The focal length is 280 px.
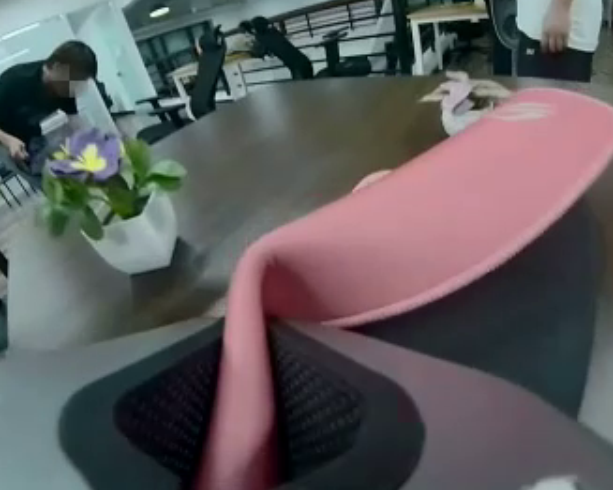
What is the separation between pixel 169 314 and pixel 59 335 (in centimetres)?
12.4

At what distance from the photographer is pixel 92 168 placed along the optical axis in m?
0.163

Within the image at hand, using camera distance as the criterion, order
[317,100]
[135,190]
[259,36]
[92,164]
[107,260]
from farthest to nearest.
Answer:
[259,36], [317,100], [107,260], [135,190], [92,164]

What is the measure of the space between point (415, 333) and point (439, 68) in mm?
3392

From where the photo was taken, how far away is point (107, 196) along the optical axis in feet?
0.593

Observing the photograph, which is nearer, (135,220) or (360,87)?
(135,220)

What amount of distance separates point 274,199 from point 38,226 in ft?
1.489

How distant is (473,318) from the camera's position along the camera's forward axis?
0.180 meters

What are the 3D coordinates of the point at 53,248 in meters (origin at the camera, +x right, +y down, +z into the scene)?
(-0.364, 0.025, 0.318)

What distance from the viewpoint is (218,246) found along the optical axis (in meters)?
0.273

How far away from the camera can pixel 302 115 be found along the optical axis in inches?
19.42

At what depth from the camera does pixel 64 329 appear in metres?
0.215

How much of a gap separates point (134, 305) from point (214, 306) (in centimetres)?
8.3

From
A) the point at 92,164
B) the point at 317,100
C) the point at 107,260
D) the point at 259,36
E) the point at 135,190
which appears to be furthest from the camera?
the point at 259,36

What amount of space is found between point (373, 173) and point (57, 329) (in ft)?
1.217

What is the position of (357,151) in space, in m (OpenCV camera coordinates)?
(0.069, -0.119, 0.355)

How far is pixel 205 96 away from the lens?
1.549m

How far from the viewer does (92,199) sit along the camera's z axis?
17.0cm

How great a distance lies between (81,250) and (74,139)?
200 mm

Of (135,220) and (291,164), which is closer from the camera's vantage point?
(135,220)

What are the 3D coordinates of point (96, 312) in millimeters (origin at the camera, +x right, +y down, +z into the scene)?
(-194, 75, 228)

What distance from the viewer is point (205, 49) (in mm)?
1484

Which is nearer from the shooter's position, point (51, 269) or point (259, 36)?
point (51, 269)
